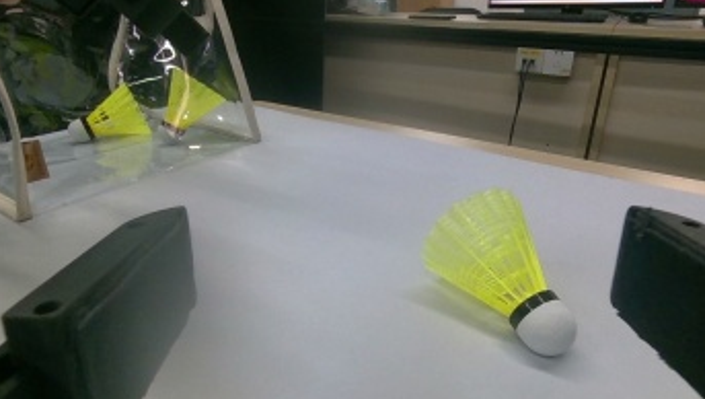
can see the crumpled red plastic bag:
false
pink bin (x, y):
no pink bin in this image
the point at column 385, row 52 distance from the point at column 605, row 134 (centimetres):
74.3
pixel of the shuttlecock:
column 496, row 262
